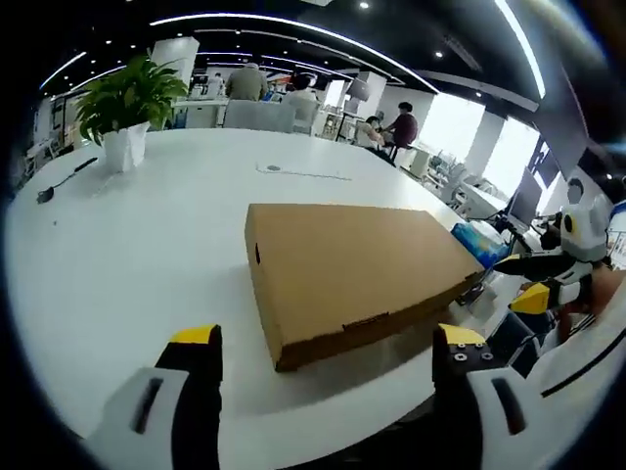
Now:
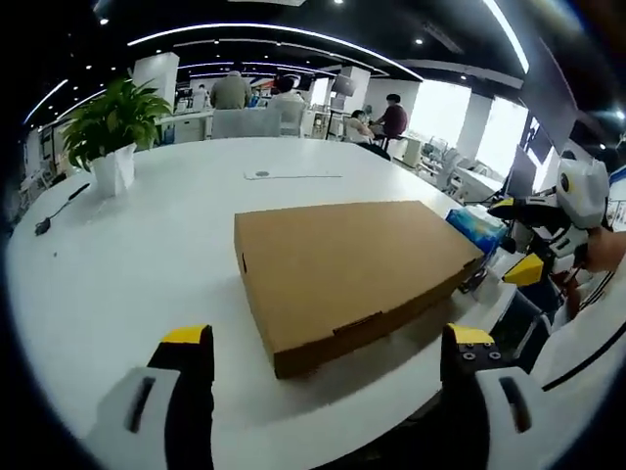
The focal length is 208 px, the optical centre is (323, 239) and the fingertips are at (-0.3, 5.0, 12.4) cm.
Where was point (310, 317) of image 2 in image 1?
[318, 312]
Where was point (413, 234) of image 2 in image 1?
[421, 242]
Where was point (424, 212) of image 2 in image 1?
[430, 223]
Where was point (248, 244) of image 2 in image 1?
[262, 235]
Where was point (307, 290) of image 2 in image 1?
[321, 285]
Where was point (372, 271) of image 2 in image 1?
[381, 273]
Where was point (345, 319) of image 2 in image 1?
[354, 317]
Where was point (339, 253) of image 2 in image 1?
[352, 252]
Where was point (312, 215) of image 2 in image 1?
[328, 213]
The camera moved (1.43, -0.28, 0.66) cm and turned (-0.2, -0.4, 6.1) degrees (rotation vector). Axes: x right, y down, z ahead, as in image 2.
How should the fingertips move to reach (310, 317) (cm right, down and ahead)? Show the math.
Same point in image 1: (318, 312)
Lens distortion: too large to triangulate
Depth ≈ 12.8 cm
Right of the camera ≈ -0.9 cm
Down from the camera ≈ 5.0 cm
Offset = (right, down, depth) − fingertips = (-0.9, 5.0, 12.8) − (-0.3, 5.0, 12.4) = (-0.6, 0.0, 0.4) cm
Between the fingers? yes
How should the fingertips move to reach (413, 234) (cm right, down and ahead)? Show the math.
Same point in image 1: (421, 242)
Lens distortion: small
Without the rotation = (421, 242) rotated by (0.2, 0.4, -6.1) degrees = (423, 231)
Parallax in x = 423 − 413 = 10 px
Pixels from centre = 423 − 323 = 100 px
Depth = (focal length × move right − pixels from centre × move ahead) / parallax = (208 × 1.43 − 100 × 0.66) / 10 = (297.44 − 66) / 10 = 231.44 / 10 = 23.1 cm
Right of the camera ≈ 10.6 cm
Down from the camera ≈ -0.6 cm
Offset = (right, down, depth) − fingertips = (10.6, -0.6, 23.1) − (-0.3, 5.0, 12.4) = (10.9, -5.6, 10.7) cm
Between the fingers? no
